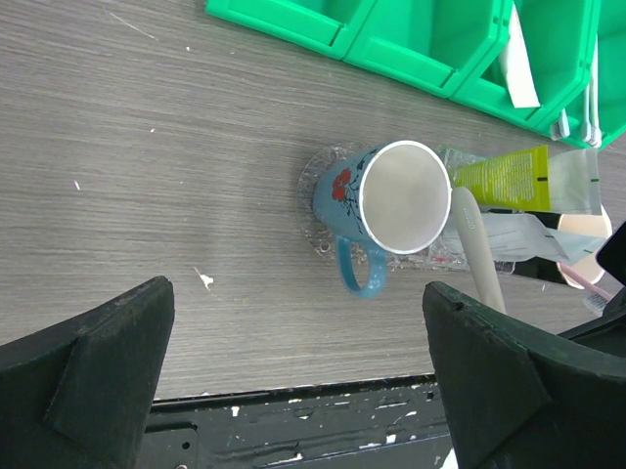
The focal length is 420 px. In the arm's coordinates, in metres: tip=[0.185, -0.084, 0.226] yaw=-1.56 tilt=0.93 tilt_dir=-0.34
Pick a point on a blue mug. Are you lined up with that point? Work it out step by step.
Blue mug: pixel (382, 192)
Spot straight below the gripper: (188, 253)
Error right in the picture ≈ 0.165 m
Error up in the picture ≈ 0.052 m
Picture right, in the arm's axes = (cos(yaw), sin(yaw)) = (cos(-1.56), sin(-1.56)) = (0.011, -1.000)
Picture up, in the arm's axes = (-sin(yaw), cos(yaw)) = (1.000, 0.011)
Move = error right * picture right + error up * picture up = 0.165 * (0.011, -1.000) + 0.052 * (1.000, 0.011) = (0.054, -0.164) m
Target = tip + move = (0.185, -0.084) + (0.054, -0.164) = (0.239, -0.248) m
Length of the move = sqrt(0.054^2 + (-0.164)^2) = 0.173 m
Lined up (within 0.02 m)? 0.173 >= 0.02, so no
